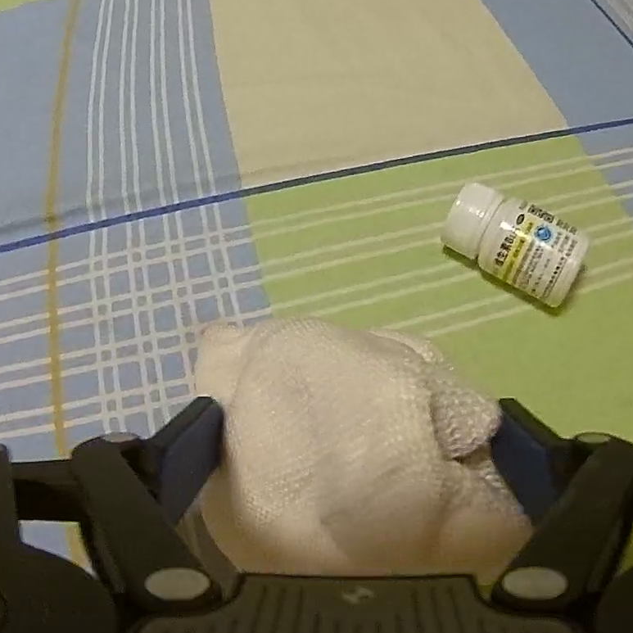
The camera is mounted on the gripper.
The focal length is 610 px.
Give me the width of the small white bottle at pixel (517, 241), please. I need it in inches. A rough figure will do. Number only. 1
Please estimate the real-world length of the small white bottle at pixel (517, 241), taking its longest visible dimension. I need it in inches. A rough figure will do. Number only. 2
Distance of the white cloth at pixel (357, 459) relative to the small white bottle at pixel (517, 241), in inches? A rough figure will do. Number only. 4
